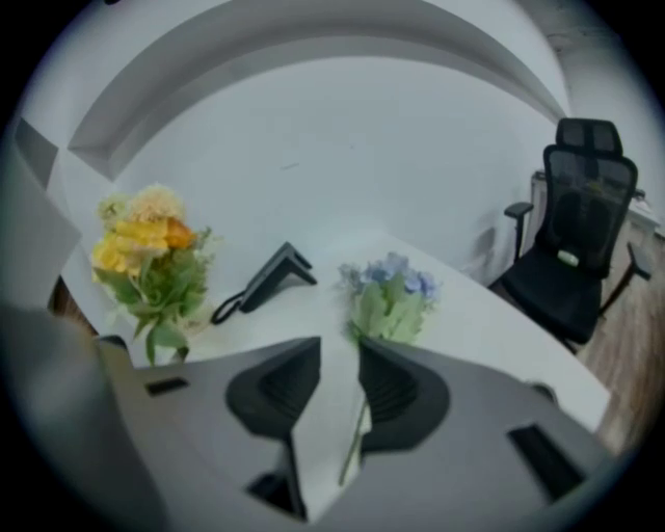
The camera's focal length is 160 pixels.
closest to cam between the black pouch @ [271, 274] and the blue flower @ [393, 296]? The blue flower
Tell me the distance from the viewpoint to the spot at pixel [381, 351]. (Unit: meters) About 0.077 m
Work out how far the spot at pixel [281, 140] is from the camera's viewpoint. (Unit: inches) About 12.8 in
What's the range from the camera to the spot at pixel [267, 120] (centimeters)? About 29.3 cm
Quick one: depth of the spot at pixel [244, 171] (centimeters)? About 33.3 cm
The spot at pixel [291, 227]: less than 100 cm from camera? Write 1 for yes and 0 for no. 1
